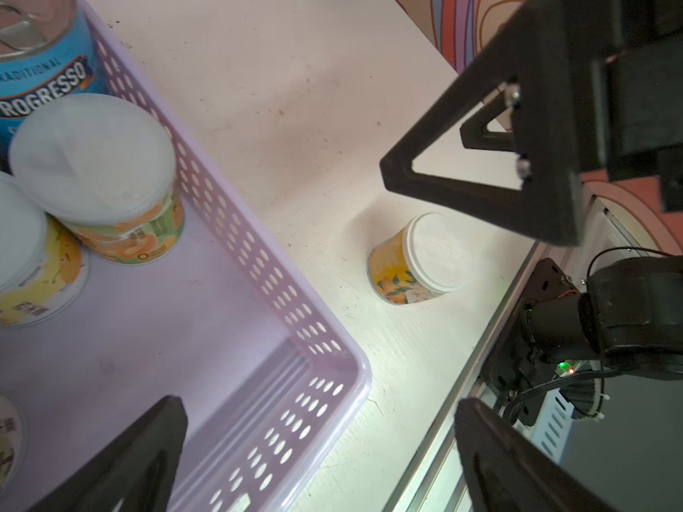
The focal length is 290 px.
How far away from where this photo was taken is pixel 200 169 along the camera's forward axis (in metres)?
0.182

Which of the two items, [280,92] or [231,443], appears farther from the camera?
[280,92]

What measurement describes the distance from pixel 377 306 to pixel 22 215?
0.864 feet

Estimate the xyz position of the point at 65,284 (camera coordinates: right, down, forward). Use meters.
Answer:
(-0.180, 0.017, 0.172)

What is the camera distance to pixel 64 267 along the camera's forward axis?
0.548 ft

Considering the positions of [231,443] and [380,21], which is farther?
[380,21]

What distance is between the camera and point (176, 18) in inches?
11.36

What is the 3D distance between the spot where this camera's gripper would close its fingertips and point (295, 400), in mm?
133

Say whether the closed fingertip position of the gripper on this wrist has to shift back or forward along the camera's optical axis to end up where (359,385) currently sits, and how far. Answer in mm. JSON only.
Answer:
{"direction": "forward", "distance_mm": 76}

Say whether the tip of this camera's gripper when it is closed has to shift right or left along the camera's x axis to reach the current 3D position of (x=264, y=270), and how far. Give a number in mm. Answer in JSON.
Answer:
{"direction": "left", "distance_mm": 49}

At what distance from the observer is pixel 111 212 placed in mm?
143

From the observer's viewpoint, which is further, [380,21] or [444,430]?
[380,21]

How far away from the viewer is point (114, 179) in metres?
0.145

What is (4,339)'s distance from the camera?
16.8 centimetres

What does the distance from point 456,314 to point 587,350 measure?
0.111 metres

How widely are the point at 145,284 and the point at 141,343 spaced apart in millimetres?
41

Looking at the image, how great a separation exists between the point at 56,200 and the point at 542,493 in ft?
0.706

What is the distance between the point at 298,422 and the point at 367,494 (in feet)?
0.332

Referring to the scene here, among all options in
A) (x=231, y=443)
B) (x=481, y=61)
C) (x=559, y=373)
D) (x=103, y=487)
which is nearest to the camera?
(x=103, y=487)

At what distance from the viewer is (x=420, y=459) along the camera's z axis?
260mm

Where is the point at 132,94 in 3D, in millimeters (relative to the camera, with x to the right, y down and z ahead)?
(-145, -105, 185)

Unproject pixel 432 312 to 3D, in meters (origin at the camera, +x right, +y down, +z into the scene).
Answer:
(0.094, 0.056, 0.311)

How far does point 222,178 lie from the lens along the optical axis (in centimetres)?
17.6

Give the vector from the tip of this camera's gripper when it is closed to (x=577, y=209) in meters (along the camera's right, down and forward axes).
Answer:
(0.084, -0.063, 0.003)

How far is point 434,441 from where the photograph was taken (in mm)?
270

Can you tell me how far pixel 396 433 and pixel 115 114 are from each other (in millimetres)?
303

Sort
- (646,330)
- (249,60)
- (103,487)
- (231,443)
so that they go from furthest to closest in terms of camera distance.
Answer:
(249,60)
(646,330)
(231,443)
(103,487)
